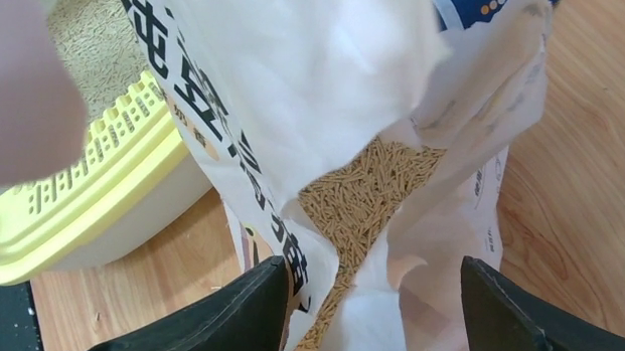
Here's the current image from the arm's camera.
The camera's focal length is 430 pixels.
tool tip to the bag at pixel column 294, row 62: 3.2 in
